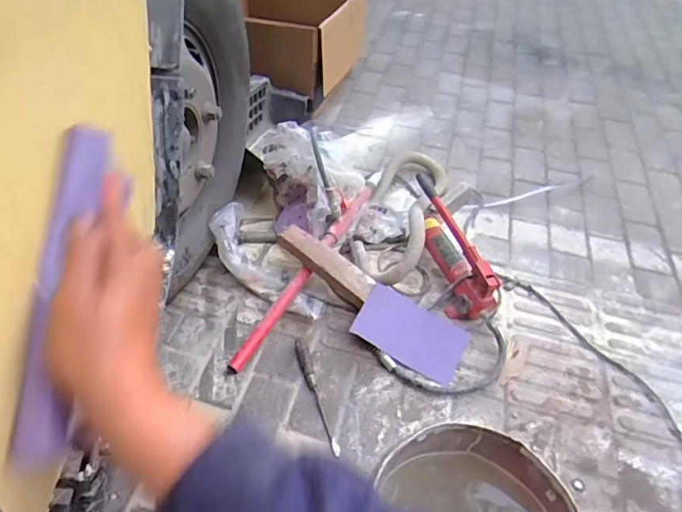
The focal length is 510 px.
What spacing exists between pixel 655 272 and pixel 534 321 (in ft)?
1.262

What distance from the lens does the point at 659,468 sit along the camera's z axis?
0.970 m

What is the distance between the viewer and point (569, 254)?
1388mm

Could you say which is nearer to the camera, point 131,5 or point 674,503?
point 131,5

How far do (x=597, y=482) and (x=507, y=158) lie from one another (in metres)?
1.062

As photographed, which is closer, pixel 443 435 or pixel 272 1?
pixel 443 435

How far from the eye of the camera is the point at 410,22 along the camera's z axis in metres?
2.495

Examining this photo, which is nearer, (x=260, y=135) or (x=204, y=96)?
(x=204, y=96)

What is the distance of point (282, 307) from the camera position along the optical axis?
111.5 cm

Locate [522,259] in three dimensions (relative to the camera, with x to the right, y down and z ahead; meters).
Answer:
(0.461, 0.009, 1.356)

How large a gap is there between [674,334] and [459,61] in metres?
1.474

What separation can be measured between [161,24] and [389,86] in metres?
1.663

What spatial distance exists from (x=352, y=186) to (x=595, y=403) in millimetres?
710

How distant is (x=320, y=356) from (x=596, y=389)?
0.561 meters

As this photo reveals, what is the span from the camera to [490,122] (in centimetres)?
187.4

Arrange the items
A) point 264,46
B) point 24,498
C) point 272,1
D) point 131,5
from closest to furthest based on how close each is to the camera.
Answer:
point 24,498, point 131,5, point 264,46, point 272,1

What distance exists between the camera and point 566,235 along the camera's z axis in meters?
1.438

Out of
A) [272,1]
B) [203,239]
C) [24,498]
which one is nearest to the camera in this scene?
[24,498]

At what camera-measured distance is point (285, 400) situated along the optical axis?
99.8 centimetres

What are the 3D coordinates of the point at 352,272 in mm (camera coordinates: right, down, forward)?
(24, 37, 1165)

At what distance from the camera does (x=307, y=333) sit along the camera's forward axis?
1107 mm

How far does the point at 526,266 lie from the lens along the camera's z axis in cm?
134.1

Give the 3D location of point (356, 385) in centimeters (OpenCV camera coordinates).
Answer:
(2.9, 26.2, 103.7)
